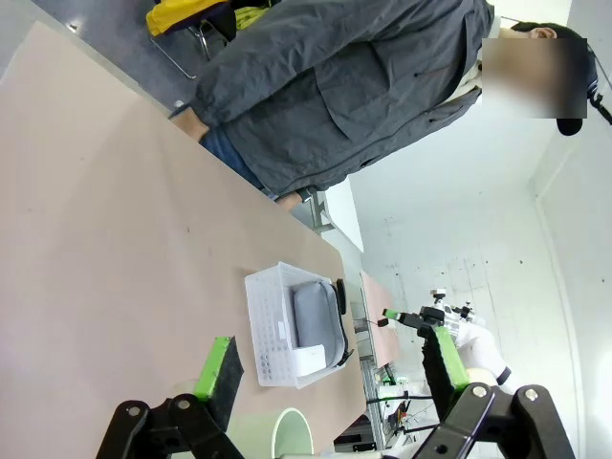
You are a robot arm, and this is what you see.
Question: Determine whether the spot at pixel (328, 106) is located at a distance greater than 1.1 m from the camera. Answer yes or no.
Answer: No.

Question: How much distance separates the camera from the spot at pixel (265, 40)? Roughly is fine. Answer in a sentence.
Answer: The camera's distance to the spot at pixel (265, 40) comes out to 0.49 m.

Question: Tell me how far into the scene the spot at pixel (365, 370) sits, measured from the camera. Roughly is fine. Answer in a sentence.
Answer: Relative to the camera, the spot at pixel (365, 370) sits at a depth of 2.08 m.

Question: How much is the distance from the spot at pixel (328, 106) to the spot at pixel (201, 190)? Roughly is fine. Answer in a sentence.
Answer: Measured point to point, the spot at pixel (328, 106) and the spot at pixel (201, 190) are 0.30 m apart.

Question: Between the spot at pixel (201, 190) and the spot at pixel (298, 285), which is at greater depth? Answer in a sentence.
Answer: Of the spot at pixel (201, 190) and the spot at pixel (298, 285), the camera is farther from the spot at pixel (298, 285).

Question: Guess how far the spot at pixel (317, 42) is from the lens. Roughly is fine. Answer in a sentence.
Answer: Along the camera's viewing axis, the spot at pixel (317, 42) is 0.50 m out.

Question: What depth would a depth sensor at the camera report for the spot at pixel (83, 144)? Roughly is fine. Answer in a sentence.
Answer: The spot at pixel (83, 144) is at a depth of 0.32 m.

Question: What's the length of the vector from the spot at pixel (298, 285) to the spot at pixel (317, 42)? Roughly is fine. Answer in a sentence.
Answer: The 3D distance between the spot at pixel (298, 285) and the spot at pixel (317, 42) comes to 0.49 m.

